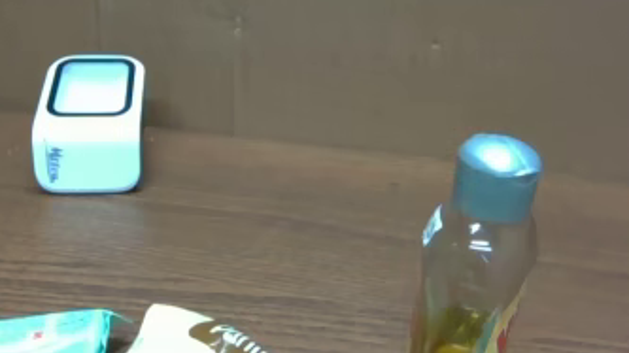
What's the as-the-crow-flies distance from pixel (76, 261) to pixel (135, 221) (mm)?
About 64 mm
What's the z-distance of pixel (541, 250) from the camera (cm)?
About 48.4 cm
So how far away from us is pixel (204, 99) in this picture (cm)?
About 63.3 cm
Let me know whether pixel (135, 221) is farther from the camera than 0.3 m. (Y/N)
Y
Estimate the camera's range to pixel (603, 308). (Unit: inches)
About 16.7 in
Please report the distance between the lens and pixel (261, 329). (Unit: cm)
About 37.8 cm
